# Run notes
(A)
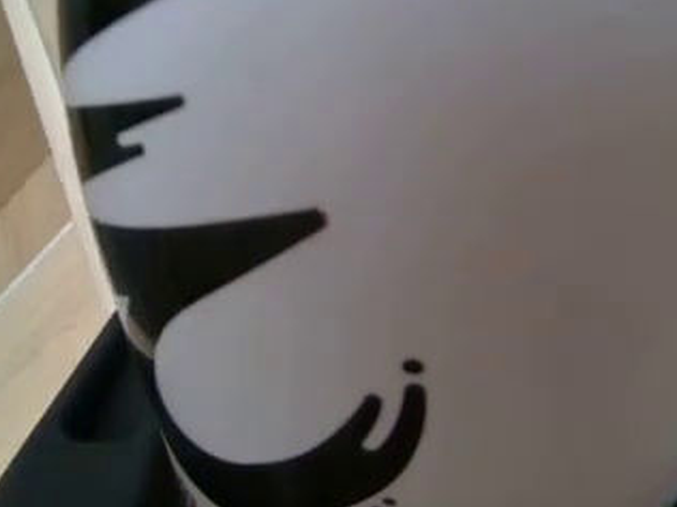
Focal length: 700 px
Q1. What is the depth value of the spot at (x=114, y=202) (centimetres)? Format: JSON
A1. {"value_cm": 6.0}

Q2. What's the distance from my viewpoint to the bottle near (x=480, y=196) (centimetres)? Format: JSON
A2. {"value_cm": 5.1}

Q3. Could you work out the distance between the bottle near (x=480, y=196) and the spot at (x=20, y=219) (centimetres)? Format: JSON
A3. {"value_cm": 141.1}

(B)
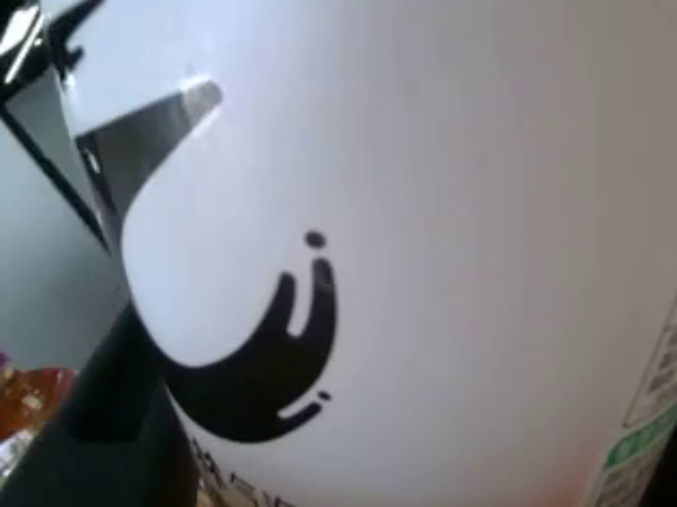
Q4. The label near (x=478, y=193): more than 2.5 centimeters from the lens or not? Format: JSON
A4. {"value": true}

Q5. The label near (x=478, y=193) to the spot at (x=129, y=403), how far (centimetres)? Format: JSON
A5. {"value_cm": 5.9}

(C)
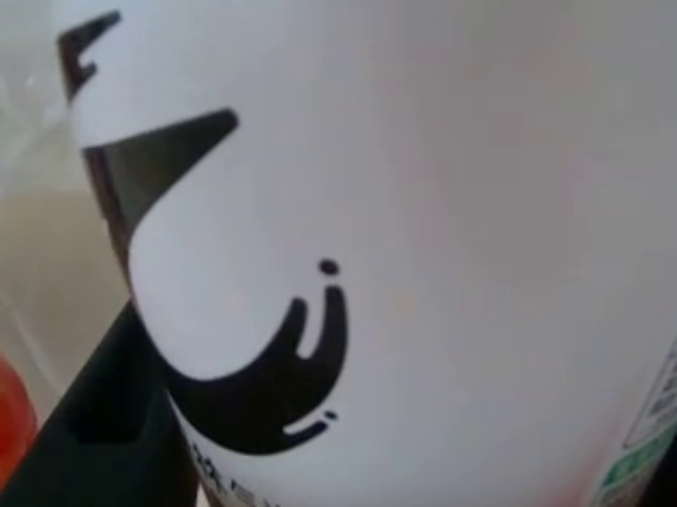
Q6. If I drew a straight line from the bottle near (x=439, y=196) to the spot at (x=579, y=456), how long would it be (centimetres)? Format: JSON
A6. {"value_cm": 3.2}

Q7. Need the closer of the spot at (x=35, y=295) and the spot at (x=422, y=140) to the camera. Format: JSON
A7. {"value": "spot at (x=422, y=140)"}

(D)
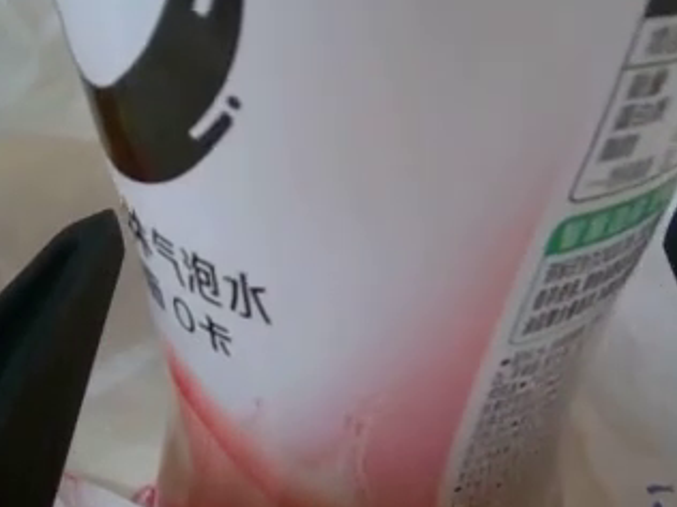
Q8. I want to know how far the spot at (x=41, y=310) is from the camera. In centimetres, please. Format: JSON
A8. {"value_cm": 9.3}

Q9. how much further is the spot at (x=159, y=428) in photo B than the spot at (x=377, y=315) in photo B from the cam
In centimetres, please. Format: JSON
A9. {"value_cm": 2.7}

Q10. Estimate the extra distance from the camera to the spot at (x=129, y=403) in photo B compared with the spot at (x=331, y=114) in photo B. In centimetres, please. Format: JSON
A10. {"value_cm": 3.9}

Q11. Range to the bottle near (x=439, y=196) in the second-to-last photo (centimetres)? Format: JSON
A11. {"value_cm": 5.2}

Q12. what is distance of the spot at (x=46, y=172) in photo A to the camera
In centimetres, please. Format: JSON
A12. {"value_cm": 128.7}

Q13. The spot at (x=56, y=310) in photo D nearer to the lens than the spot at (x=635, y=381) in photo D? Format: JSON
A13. {"value": true}

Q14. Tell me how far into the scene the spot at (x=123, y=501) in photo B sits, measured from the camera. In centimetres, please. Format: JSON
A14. {"value_cm": 7.4}

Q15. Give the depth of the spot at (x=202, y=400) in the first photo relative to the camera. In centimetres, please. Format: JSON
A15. {"value_cm": 6.7}

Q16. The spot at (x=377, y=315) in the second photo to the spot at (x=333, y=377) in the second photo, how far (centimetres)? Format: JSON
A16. {"value_cm": 0.8}

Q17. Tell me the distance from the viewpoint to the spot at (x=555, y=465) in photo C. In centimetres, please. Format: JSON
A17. {"value_cm": 6.6}

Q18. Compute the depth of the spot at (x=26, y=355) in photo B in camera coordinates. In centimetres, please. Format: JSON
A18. {"value_cm": 75.5}

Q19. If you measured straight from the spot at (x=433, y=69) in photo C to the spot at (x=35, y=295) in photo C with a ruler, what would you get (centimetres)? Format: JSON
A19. {"value_cm": 23.9}

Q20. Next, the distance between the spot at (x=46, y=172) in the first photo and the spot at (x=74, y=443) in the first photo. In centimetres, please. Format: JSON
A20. {"value_cm": 131.9}

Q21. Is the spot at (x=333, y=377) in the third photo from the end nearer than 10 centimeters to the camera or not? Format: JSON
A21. {"value": true}

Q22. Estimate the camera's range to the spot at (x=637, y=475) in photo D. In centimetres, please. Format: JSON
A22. {"value_cm": 17.3}

